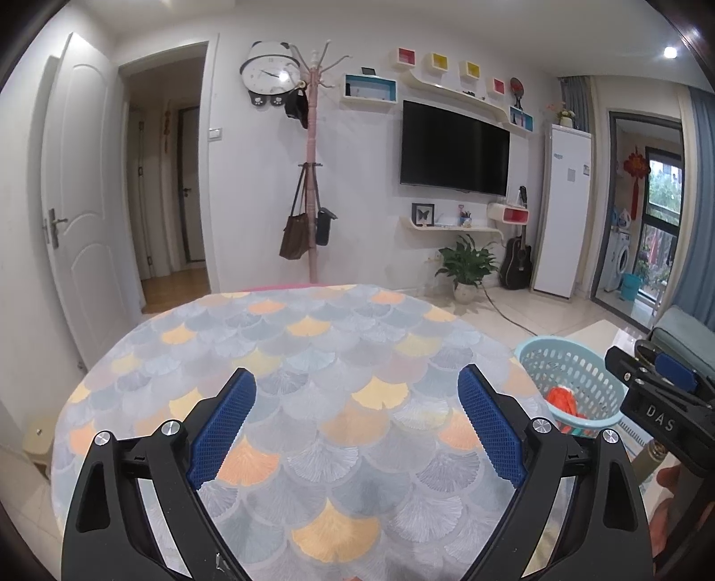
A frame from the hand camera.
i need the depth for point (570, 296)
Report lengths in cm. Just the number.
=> 216.7
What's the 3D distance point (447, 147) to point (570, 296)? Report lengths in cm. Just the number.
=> 190.2
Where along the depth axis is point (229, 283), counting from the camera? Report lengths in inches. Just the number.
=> 67.5
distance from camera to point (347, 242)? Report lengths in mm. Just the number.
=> 1850
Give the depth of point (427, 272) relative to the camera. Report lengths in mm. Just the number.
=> 2135
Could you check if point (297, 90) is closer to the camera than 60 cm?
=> No
